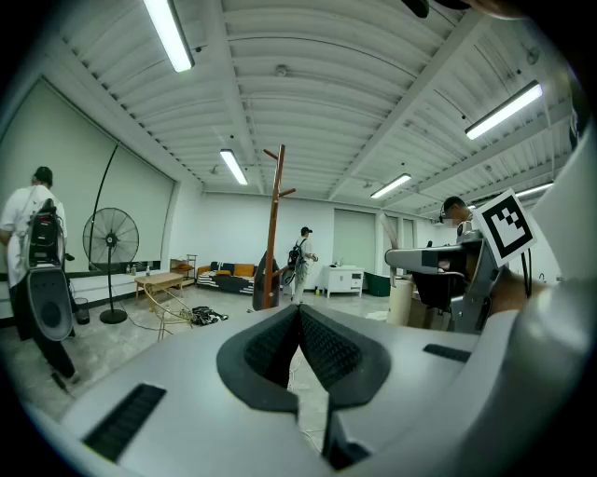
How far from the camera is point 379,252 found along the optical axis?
5280mm

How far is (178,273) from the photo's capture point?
3.870 meters

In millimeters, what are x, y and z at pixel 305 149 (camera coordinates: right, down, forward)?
(109, -2193, 3087)

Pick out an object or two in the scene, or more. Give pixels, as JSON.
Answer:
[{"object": "rack", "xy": [272, 224]}]

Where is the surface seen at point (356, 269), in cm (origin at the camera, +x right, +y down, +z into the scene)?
(197.7, 108.6, 474.1)

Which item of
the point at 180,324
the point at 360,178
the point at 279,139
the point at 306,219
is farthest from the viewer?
the point at 306,219

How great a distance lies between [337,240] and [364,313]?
2.813 metres

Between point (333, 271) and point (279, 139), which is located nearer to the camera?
point (279, 139)

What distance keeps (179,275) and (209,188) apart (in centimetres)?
358.7

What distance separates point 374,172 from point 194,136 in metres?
4.874

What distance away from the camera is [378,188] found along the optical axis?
4433 mm

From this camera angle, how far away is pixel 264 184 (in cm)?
493.0

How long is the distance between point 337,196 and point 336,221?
39.61 inches

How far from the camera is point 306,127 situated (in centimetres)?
238.7

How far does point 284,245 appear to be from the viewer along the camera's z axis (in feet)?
17.098

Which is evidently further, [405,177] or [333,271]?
[333,271]

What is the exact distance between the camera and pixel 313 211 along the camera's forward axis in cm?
543.7

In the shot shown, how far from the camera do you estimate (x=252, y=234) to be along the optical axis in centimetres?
513.7
